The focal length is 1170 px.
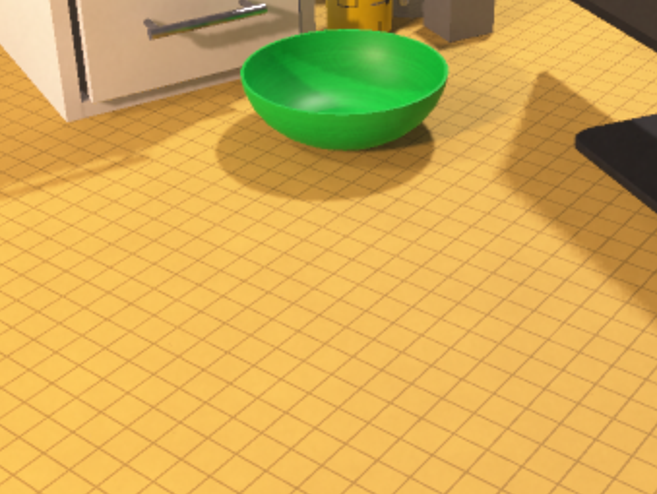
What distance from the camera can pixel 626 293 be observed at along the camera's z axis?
0.876 m

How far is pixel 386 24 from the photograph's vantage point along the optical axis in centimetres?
128.8

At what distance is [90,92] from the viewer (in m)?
1.124

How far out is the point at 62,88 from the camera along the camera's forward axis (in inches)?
43.84

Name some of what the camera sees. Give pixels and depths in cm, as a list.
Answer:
- bowl (344, 86): 115.7 cm
- block (460, 6): 126.3 cm

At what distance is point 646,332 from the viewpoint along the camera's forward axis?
0.836 m

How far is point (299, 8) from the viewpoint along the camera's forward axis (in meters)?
1.211

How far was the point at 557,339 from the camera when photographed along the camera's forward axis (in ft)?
2.723

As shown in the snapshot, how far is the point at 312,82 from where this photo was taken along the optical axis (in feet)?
3.786
